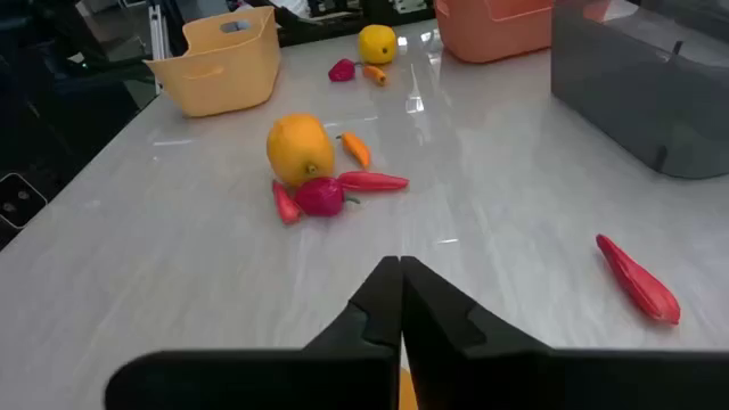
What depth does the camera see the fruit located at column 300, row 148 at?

11 in

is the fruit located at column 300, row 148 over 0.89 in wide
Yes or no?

yes

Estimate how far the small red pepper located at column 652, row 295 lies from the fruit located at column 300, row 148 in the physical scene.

9 in

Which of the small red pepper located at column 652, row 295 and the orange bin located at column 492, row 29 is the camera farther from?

the orange bin

